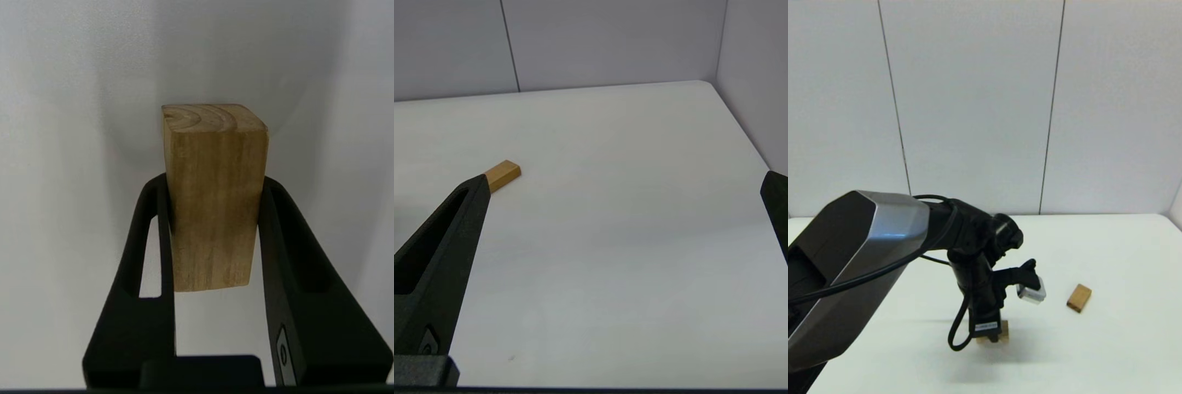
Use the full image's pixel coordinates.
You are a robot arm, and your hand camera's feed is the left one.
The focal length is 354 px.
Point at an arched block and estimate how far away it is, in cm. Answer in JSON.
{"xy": [214, 197], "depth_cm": 10.4}
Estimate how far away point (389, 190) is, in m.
0.146
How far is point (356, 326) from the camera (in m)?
0.069
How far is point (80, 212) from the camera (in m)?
0.146
